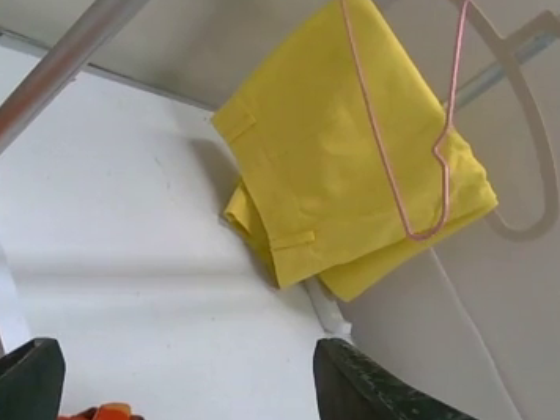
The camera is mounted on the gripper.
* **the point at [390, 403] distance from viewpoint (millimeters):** 98
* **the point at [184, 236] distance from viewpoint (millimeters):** 696
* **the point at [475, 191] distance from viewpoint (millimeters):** 757
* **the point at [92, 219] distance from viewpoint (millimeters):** 585
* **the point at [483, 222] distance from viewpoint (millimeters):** 863
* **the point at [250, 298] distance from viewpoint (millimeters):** 729
